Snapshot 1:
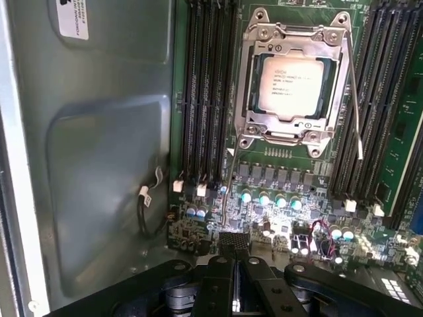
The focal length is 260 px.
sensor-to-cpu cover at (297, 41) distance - 17.9 cm
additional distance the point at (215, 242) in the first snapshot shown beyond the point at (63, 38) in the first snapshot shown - 14.9 cm
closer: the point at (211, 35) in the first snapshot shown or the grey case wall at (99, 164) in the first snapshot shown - The grey case wall at (99, 164) in the first snapshot shown
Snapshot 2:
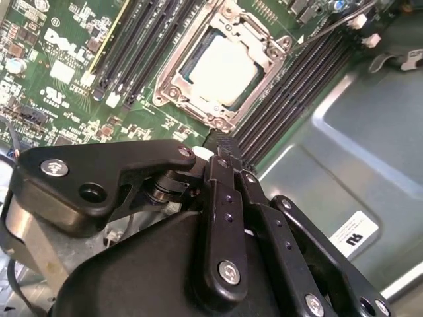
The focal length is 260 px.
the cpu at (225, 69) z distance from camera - 19.7 cm
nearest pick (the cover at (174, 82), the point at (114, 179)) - The point at (114, 179)
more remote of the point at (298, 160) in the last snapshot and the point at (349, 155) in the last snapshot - The point at (298, 160) in the last snapshot
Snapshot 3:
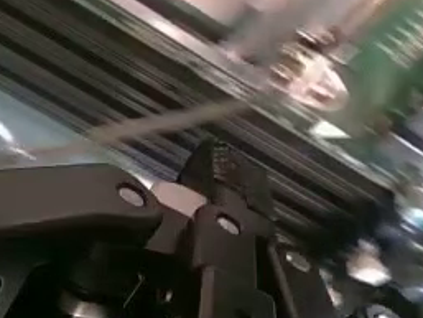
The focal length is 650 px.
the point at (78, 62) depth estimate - 16.5 cm
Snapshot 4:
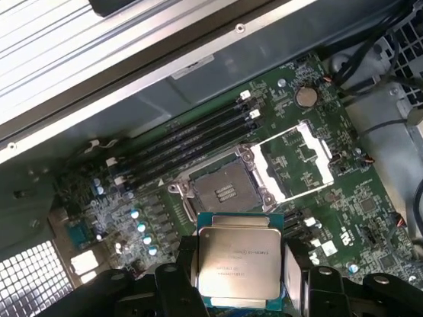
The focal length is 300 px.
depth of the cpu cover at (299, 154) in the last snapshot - 29.8 cm
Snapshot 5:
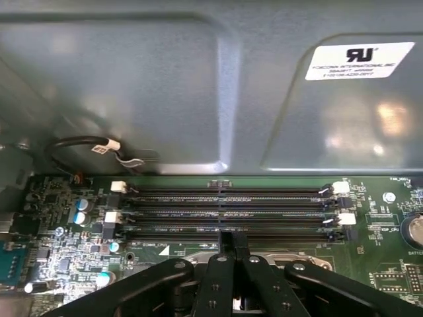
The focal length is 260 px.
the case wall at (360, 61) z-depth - 8.7 cm
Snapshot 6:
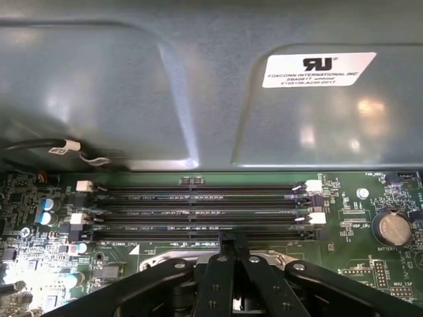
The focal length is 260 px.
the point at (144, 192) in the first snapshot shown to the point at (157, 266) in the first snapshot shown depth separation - 8.1 cm
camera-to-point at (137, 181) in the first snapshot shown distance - 18.4 cm
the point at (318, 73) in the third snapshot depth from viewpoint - 14.9 cm
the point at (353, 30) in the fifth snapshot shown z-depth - 7.5 cm
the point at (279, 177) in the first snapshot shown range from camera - 20.9 cm
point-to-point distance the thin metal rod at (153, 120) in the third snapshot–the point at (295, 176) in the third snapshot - 4.1 cm
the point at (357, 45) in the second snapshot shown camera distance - 20.7 cm
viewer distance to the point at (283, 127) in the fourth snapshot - 29.9 cm
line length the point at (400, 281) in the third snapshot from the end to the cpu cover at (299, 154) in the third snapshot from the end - 20.1 cm
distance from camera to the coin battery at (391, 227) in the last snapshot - 16.7 cm
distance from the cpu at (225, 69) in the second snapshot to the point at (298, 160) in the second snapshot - 9.9 cm
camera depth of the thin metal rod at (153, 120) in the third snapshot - 17.5 cm
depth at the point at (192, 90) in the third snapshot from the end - 24.7 cm
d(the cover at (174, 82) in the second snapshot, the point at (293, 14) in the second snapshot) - 10.2 cm
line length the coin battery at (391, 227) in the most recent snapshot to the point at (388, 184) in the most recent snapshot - 3.1 cm
